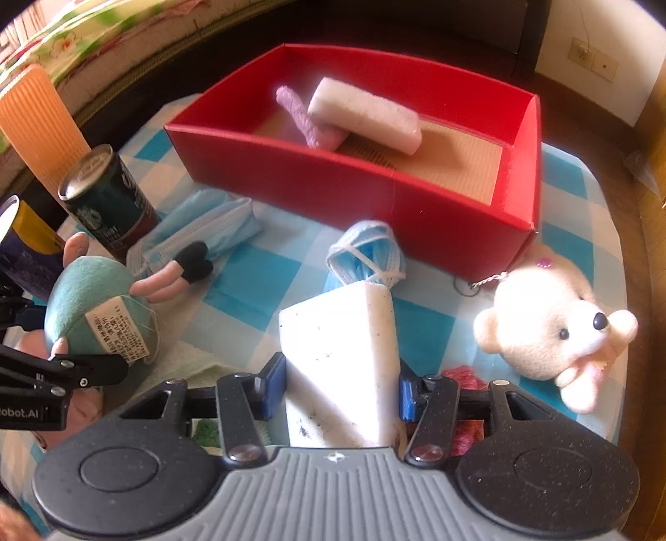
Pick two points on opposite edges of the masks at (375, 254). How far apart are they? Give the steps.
Physical span ≈ 4.7 cm
Edges: (326, 256), (402, 253)
Span in pixels = sqrt((402 - 326)^2 + (256 - 253)^2) = 76 px
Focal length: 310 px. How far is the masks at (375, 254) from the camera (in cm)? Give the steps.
Distance from the camera = focal length * physical span / span in pixels = 310 * 4.7 / 76 = 19.2 cm
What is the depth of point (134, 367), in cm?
18.6
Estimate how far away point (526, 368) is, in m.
0.15
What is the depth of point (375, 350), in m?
0.11
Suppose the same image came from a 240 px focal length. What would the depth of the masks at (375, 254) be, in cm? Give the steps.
Distance from the camera = focal length * physical span / span in pixels = 240 * 4.7 / 76 = 14.8 cm
